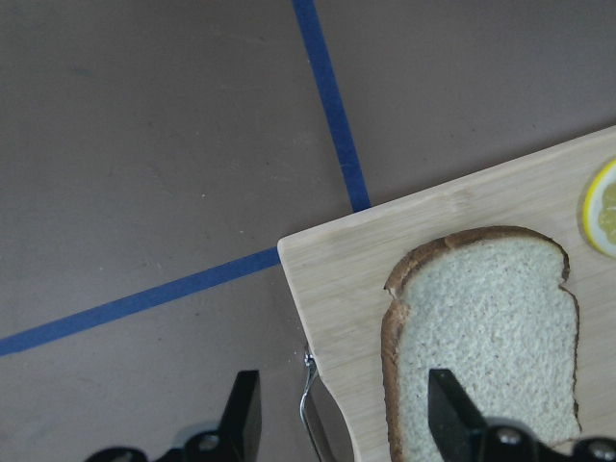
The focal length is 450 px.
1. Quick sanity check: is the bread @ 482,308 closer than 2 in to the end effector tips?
no
